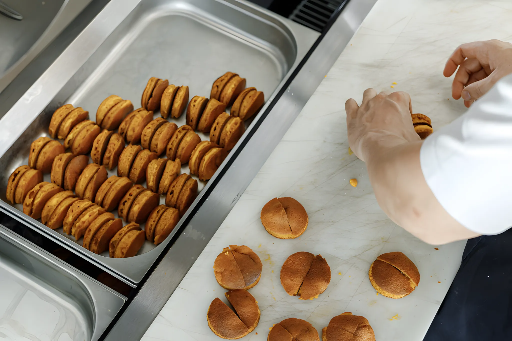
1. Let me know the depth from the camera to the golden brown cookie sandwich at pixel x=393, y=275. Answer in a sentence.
The golden brown cookie sandwich at pixel x=393, y=275 lies at roughly 731 mm from the camera.
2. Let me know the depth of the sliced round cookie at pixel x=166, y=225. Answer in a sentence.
The sliced round cookie at pixel x=166, y=225 lies at roughly 816 mm from the camera.
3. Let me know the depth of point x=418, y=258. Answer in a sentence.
Point x=418, y=258 lies at roughly 760 mm from the camera.
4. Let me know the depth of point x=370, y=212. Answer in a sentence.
Point x=370, y=212 lies at roughly 788 mm from the camera.
